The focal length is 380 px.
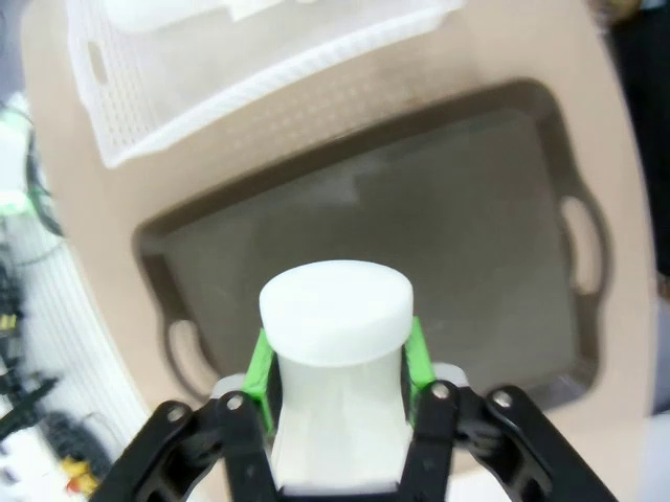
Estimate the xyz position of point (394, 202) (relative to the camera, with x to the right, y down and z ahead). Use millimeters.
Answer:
(47, -46, 304)

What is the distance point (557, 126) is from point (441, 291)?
168 mm

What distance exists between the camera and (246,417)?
97 millimetres

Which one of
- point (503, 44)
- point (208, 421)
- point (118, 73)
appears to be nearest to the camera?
point (208, 421)

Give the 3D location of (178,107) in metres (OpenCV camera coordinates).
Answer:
(-0.146, -0.141, 0.312)

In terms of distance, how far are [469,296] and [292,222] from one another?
0.165 meters

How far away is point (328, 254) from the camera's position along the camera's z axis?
32.5 cm

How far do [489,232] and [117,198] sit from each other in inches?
14.20

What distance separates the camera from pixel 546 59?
0.821 feet

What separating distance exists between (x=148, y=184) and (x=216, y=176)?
3.10 inches

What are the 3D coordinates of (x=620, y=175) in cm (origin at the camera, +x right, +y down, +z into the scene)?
(25.0, -7.4, 26.3)

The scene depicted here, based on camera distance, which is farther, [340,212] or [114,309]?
[114,309]

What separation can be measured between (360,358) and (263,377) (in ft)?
0.106

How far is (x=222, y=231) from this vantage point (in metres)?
0.335

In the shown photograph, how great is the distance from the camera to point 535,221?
288 millimetres

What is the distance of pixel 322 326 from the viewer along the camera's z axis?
110mm

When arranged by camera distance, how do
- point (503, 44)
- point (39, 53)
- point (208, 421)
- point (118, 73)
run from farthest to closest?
point (39, 53) > point (118, 73) > point (503, 44) > point (208, 421)

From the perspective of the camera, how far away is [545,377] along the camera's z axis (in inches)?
12.52

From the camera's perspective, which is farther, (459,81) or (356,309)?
(459,81)

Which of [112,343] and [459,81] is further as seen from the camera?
[112,343]

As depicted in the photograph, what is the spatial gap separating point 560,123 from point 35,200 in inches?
29.84

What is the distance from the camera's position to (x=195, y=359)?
0.377m

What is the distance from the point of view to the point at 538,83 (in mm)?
257
